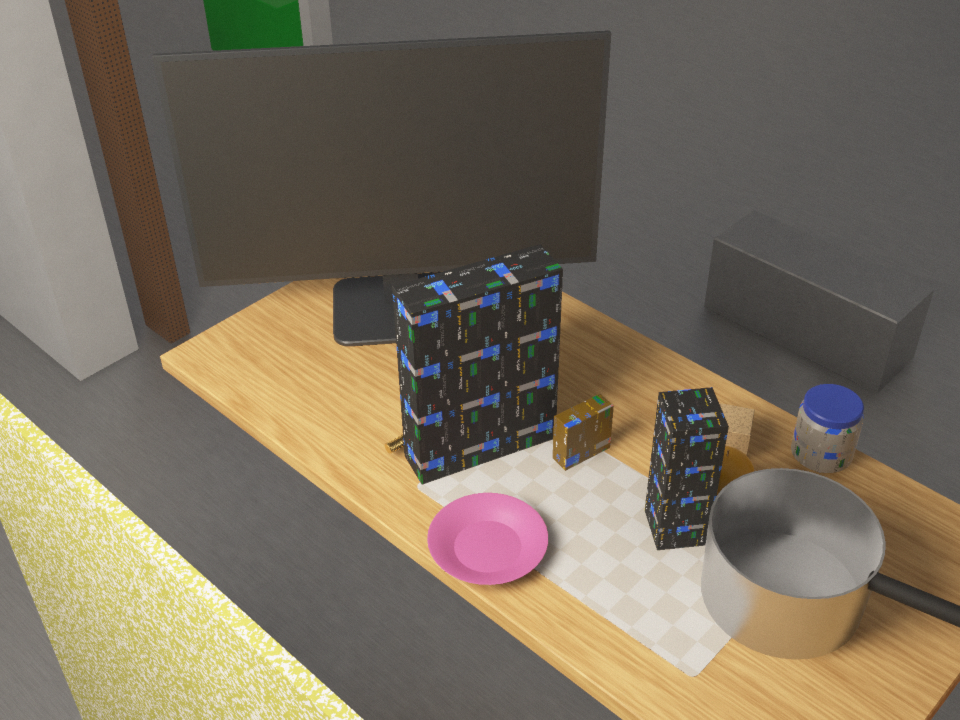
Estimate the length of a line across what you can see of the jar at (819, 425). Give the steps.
Actual size ≈ 8.0 cm
Opposite edges: (797, 420), (858, 436)
Size in the image = √((858 - 797)² + (436 - 420)²) = 63 px
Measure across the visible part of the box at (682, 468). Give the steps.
Actual size ≈ 8.8 cm
Opposite edges: (650, 464), (720, 473)
Size in the image = √((720 - 650)² + (473 - 464)²) = 71 px
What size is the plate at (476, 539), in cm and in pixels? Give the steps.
Actual size ≈ 15.2 cm
Opposite edges: (427, 539), (547, 539)
Size in the image = 547 - 427 = 120 px
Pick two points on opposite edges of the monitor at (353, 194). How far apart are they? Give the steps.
Actual size ≈ 61.5 cm
Opposite edges: (182, 203), (600, 182)
Size in the image = √((600 - 182)² + (203 - 182)²) = 419 px
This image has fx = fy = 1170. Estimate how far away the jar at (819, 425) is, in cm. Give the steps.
Distance from the camera = focal length × actual size / size in the image = 1170 × 8.0 / 63 = 148.6 cm
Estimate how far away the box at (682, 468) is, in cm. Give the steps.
Distance from the camera = focal length × actual size / size in the image = 1170 × 8.8 / 71 = 145.0 cm
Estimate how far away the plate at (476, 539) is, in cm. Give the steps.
Distance from the camera = focal length × actual size / size in the image = 1170 × 15.2 / 120 = 148.2 cm
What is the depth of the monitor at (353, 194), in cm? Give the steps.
Distance from the camera = focal length × actual size / size in the image = 1170 × 61.5 / 419 = 171.7 cm
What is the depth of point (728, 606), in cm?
135.2
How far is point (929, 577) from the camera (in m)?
1.444
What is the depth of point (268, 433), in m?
1.652
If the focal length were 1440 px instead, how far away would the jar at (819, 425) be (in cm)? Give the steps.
Distance from the camera = focal length × actual size / size in the image = 1440 × 8.0 / 63 = 182.9 cm
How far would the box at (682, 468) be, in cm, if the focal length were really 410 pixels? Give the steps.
Distance from the camera = focal length × actual size / size in the image = 410 × 8.8 / 71 = 50.8 cm
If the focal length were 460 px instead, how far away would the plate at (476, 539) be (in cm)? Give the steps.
Distance from the camera = focal length × actual size / size in the image = 460 × 15.2 / 120 = 58.3 cm
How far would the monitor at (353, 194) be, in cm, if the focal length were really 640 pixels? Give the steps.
Distance from the camera = focal length × actual size / size in the image = 640 × 61.5 / 419 = 93.9 cm
